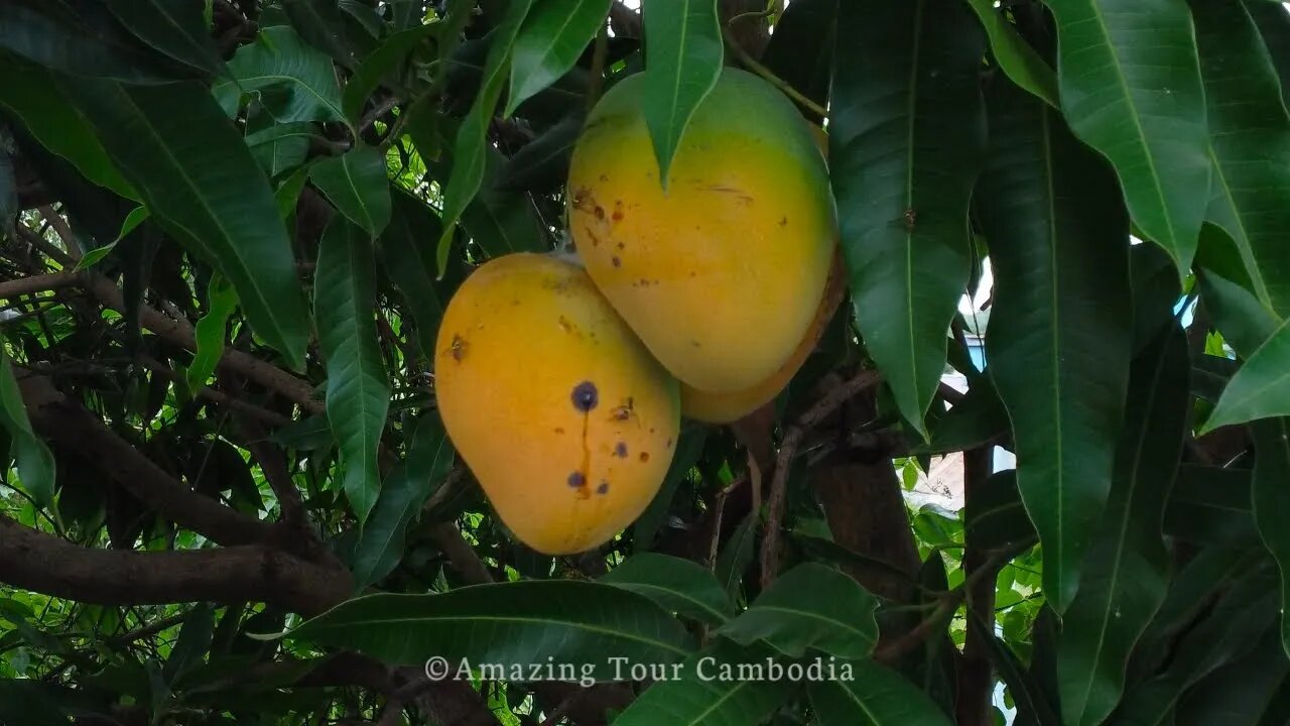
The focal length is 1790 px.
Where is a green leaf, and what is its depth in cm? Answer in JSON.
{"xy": [1055, 323], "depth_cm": 61.4}
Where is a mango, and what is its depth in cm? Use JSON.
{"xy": [705, 228], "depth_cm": 60.8}
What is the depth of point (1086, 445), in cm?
61.0
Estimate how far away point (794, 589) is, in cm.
70.8
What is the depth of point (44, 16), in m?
0.600
